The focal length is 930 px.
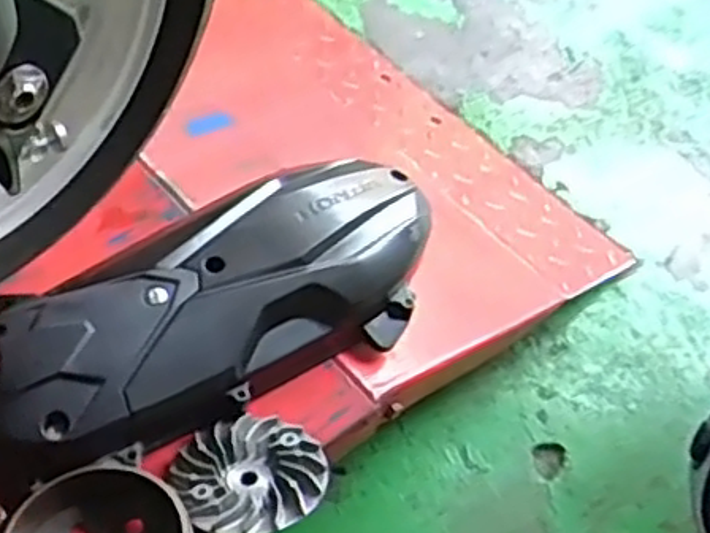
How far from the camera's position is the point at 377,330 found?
0.77 m

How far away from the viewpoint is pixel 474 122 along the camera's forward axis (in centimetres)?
117.8

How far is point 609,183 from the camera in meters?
1.11

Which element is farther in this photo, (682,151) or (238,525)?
(682,151)

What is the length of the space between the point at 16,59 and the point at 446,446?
0.59 m

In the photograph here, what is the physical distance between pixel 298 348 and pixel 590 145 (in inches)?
22.37

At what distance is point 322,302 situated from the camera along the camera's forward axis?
0.73 metres

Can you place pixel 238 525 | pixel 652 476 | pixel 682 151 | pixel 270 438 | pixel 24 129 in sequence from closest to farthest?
1. pixel 24 129
2. pixel 238 525
3. pixel 270 438
4. pixel 652 476
5. pixel 682 151

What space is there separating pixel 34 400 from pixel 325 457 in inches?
8.36

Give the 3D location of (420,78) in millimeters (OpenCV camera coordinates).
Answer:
(78, -236, 1234)

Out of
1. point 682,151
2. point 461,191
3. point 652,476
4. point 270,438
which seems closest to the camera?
point 270,438

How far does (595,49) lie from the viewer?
127.2cm

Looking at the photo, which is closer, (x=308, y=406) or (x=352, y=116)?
(x=308, y=406)

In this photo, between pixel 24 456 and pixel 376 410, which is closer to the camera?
pixel 24 456

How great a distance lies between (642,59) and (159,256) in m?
0.79

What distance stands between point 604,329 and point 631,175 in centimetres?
21.1

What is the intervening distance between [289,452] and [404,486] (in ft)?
0.75

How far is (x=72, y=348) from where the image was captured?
0.64 m

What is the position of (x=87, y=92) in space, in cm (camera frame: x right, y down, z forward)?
(-19.3, -12.6, 66.1)

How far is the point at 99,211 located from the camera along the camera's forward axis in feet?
2.63

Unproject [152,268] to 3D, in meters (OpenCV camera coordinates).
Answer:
(-0.153, 0.001, 0.694)

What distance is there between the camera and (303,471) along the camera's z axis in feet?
2.17

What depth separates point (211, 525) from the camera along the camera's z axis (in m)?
0.63
